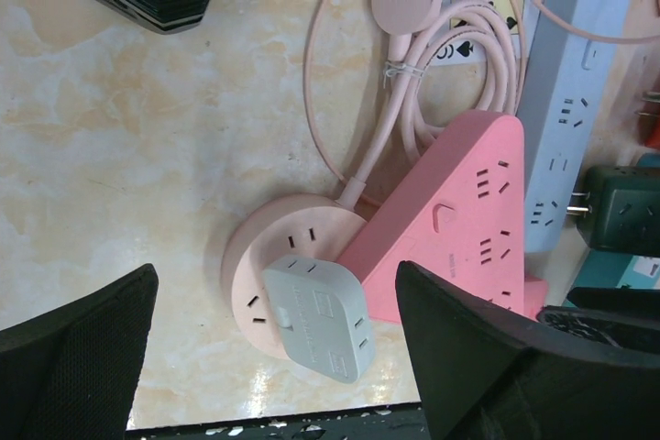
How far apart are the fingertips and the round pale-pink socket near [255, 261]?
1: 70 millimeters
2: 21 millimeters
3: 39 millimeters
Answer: 1
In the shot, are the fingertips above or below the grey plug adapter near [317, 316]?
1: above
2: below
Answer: 1
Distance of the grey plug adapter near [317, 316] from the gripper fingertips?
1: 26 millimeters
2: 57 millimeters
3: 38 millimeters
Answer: 2
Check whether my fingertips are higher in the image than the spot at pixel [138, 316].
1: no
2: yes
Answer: 2
